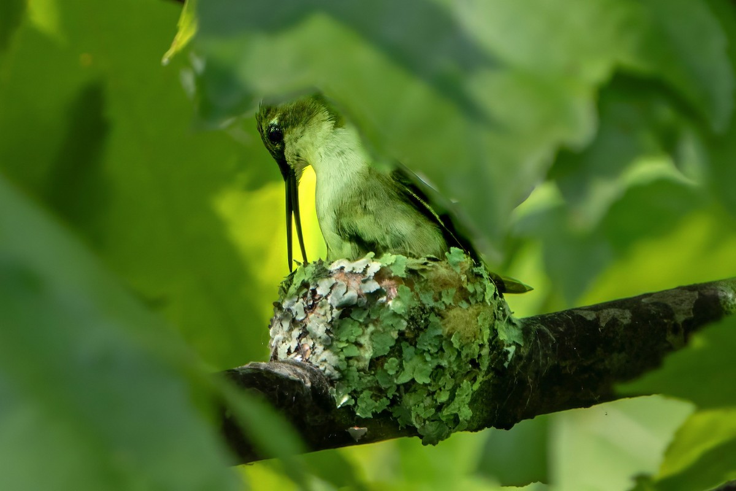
Give your best guess for how wide the hummingbird at (356, 191) is. [metres]
Answer: 0.026 metres
How big is the lichen-covered nest at (398, 335) along its longest side? [metres]
Answer: 0.041 metres
Can you tell how far the hummingbird at (356, 191) is from the camera? [metres]
Answer: 0.215 metres
